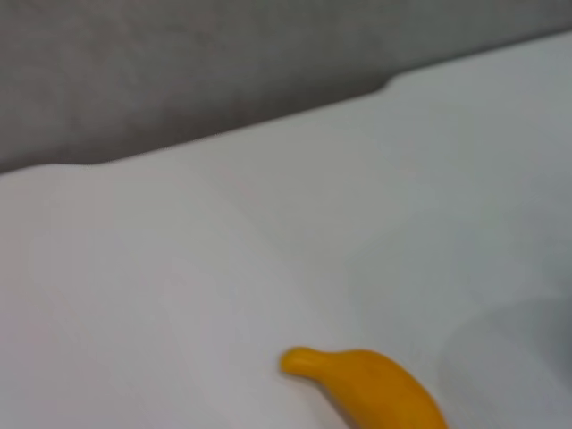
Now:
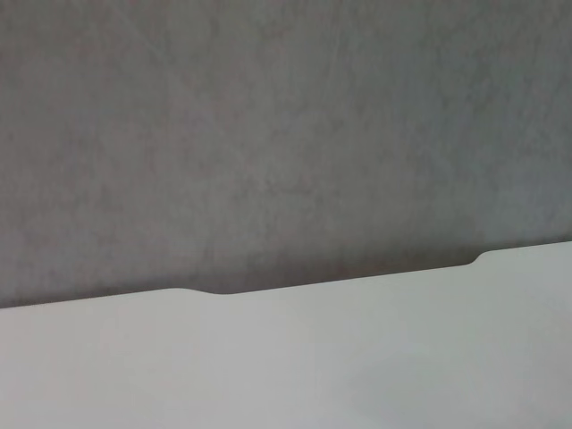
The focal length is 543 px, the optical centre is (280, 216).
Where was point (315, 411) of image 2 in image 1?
[214, 275]
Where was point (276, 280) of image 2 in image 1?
[167, 140]
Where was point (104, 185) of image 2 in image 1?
out of view
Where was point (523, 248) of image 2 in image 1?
[439, 64]
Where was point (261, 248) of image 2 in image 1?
[139, 106]
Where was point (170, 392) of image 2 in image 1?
[45, 283]
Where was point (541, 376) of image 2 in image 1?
[455, 198]
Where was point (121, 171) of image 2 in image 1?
out of view
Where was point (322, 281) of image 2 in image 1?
[221, 134]
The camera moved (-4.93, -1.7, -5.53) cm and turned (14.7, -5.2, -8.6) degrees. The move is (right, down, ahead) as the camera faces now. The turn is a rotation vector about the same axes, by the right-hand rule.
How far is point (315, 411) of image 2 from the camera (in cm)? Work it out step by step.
Same point in image 1: (214, 275)
Lens distortion: small
Without the rotation = (214, 275) rotated by (-14.7, 5.2, 8.6) degrees = (242, 414)
Shift in x = 242 − 315 = -73 px
Pixels from centre = 242 − 280 = -38 px
Depth = (focal length × move right − pixels from centre × move ahead) / shift = (543 × (-4.93) − (-38) × (-5.53)) / (-73) = (-2676.99 − 210.14) / (-73) = -2887.13 / (-73) = 39.5 cm
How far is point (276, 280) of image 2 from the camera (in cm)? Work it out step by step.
Same point in image 1: (167, 140)
Lens distortion: small
Without the rotation = (167, 140) rotated by (-14.7, 5.2, 8.6) degrees = (220, 268)
Shift in x = 220 − 276 = -56 px
Pixels from centre = 220 − 280 = -60 px
Depth = (focal length × move right − pixels from centre × move ahead) / shift = (543 × (-4.93) − (-60) × (-5.53)) / (-56) = (-2676.99 − 331.8) / (-56) = -3008.79 / (-56) = 53.7 cm
